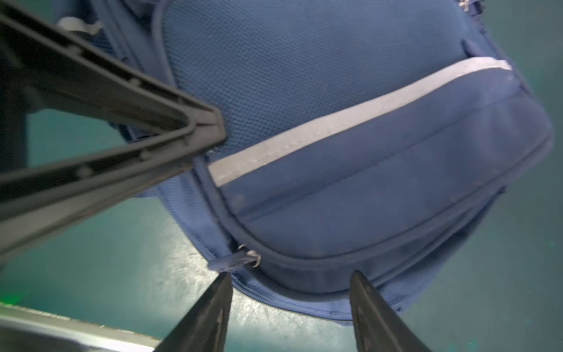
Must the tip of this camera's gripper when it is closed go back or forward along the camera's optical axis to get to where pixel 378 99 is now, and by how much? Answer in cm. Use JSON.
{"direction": "forward", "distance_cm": 2.6}

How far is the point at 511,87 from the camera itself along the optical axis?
14.8cm

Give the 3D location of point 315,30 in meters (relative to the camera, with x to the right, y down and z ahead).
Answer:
(0.016, -0.079, 0.119)

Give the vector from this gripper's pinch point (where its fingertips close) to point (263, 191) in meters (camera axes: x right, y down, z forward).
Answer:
(-0.012, -0.041, 0.006)

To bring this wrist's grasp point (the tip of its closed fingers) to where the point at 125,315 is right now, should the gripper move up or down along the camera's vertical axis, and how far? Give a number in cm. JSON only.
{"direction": "down", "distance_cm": 9.6}

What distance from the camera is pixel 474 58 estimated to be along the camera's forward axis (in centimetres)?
14.4

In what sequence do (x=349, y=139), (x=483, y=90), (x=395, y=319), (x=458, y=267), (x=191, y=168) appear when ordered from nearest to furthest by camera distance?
1. (x=395, y=319)
2. (x=191, y=168)
3. (x=349, y=139)
4. (x=483, y=90)
5. (x=458, y=267)

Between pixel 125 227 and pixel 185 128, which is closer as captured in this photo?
pixel 185 128

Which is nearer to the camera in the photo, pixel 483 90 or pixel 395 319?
pixel 395 319

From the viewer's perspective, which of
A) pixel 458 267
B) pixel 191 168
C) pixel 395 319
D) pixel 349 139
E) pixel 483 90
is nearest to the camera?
pixel 395 319

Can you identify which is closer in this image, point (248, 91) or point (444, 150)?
point (248, 91)

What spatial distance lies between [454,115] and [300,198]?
0.12 meters

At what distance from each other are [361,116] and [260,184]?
69 millimetres

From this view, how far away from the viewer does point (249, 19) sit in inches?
4.23

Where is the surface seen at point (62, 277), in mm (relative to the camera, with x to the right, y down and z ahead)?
(-239, 106, 208)

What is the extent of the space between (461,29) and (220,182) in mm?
209

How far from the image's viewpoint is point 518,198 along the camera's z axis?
26.3 centimetres

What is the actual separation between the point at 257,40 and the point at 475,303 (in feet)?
1.23

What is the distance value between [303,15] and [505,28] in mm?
328

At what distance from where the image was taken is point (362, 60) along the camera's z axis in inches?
4.85

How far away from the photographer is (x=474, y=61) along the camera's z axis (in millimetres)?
142

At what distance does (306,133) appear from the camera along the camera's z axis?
107 millimetres

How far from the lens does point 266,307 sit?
0.23 meters

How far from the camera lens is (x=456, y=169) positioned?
128mm

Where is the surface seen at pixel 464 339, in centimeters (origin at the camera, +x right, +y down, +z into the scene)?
(22.6, 20.3, 25.3)

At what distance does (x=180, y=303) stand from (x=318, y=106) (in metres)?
0.25

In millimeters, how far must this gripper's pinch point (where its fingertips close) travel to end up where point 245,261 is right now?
23
